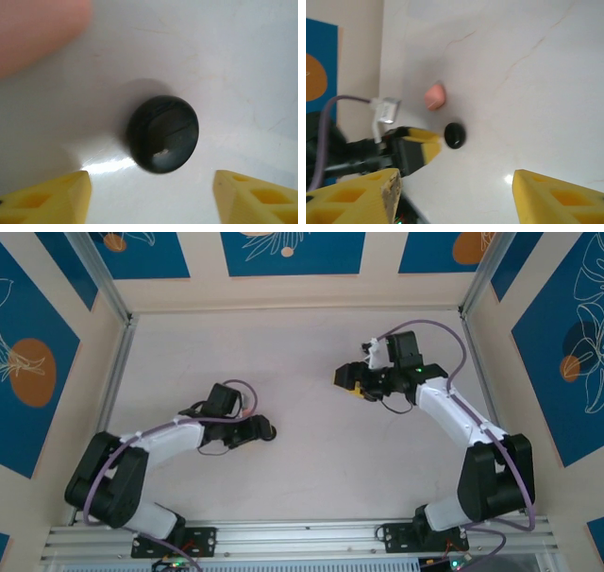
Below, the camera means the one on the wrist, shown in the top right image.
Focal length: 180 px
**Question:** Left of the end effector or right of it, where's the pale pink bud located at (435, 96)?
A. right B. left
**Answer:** B

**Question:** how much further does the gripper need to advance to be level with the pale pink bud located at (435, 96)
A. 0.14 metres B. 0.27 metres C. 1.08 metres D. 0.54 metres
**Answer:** B

